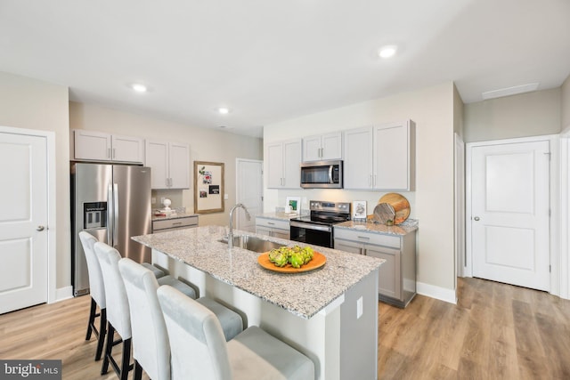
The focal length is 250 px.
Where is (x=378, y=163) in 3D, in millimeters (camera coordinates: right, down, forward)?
(1247, -355, 3369)

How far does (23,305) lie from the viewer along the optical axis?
2.90 m

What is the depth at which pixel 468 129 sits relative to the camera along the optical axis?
3.82 metres

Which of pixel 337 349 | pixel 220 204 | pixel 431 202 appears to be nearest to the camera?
pixel 337 349

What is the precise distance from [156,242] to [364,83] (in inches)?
113

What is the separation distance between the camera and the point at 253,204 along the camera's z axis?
20.9 feet

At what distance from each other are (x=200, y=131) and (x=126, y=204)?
2236 mm

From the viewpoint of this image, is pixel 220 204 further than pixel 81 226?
Yes

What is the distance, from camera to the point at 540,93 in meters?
3.29

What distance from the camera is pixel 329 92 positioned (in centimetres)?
337

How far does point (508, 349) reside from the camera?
2172 millimetres

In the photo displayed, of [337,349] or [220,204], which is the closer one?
[337,349]

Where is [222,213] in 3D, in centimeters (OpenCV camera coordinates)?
(-140, 52, 565)

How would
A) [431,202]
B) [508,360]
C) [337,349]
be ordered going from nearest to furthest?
[337,349]
[508,360]
[431,202]

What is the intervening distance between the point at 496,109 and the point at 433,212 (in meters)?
1.87

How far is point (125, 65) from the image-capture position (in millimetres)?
2611

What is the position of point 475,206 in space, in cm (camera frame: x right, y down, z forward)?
(284, 25, 379)

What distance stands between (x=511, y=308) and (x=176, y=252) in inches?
143

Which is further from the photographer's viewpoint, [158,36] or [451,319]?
[451,319]

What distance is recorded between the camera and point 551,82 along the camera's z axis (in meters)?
3.03

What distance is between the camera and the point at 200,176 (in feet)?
17.3

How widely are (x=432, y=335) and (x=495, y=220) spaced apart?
88.7 inches

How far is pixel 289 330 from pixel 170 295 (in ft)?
2.23
